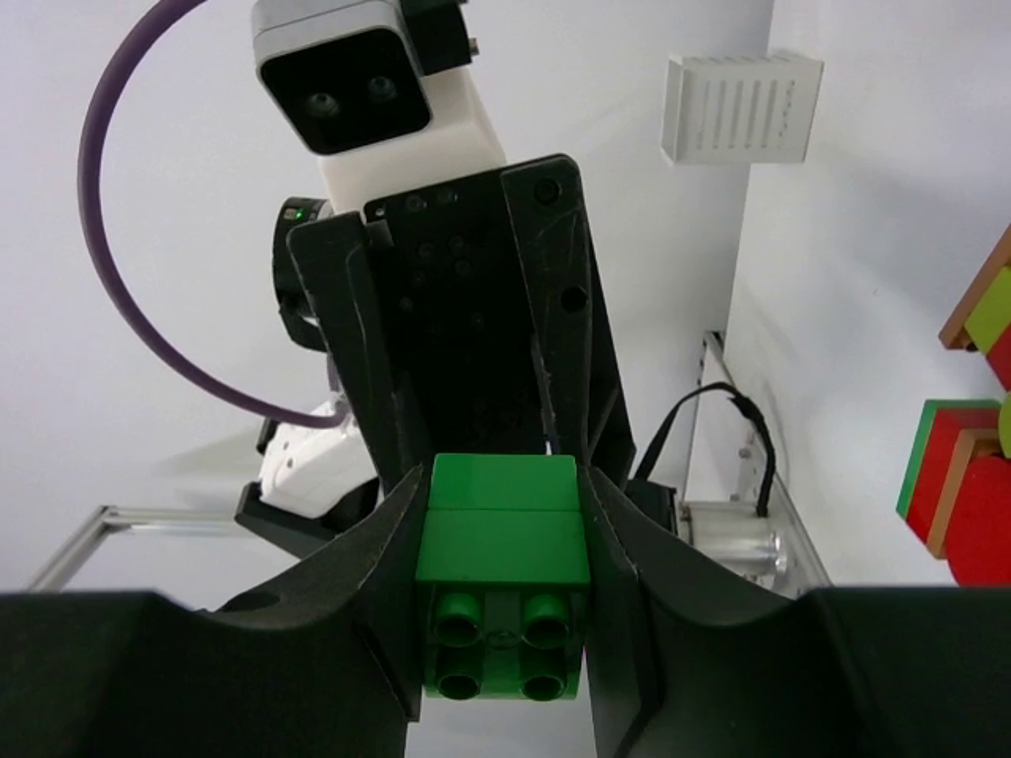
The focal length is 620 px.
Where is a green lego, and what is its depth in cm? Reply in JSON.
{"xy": [503, 567], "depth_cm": 11.2}
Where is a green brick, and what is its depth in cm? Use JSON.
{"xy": [981, 316], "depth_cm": 24.9}
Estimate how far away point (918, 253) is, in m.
0.34
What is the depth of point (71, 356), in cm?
93.5
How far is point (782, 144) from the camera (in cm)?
49.9
